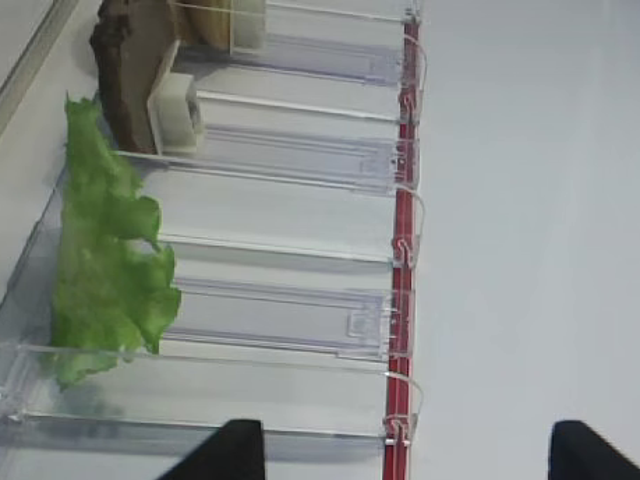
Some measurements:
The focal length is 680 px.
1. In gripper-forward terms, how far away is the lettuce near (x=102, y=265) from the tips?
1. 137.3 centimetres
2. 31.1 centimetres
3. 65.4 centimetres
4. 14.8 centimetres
4.
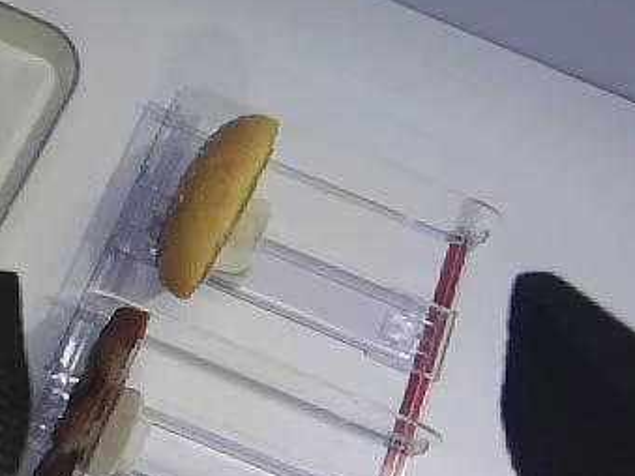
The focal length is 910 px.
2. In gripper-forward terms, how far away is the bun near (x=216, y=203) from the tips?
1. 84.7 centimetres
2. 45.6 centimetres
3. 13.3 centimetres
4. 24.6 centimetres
4.
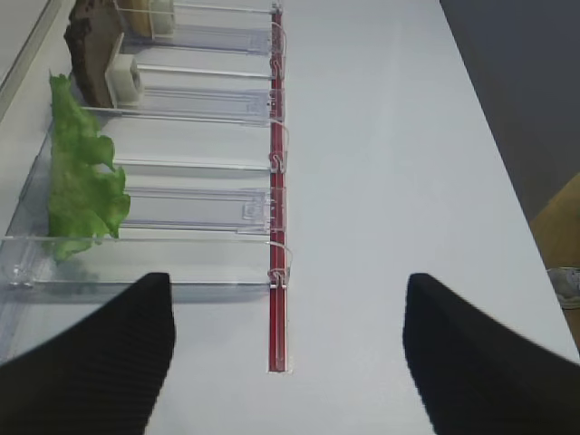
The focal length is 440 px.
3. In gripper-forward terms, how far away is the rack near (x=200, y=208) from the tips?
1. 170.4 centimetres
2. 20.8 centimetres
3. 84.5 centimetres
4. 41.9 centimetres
2.
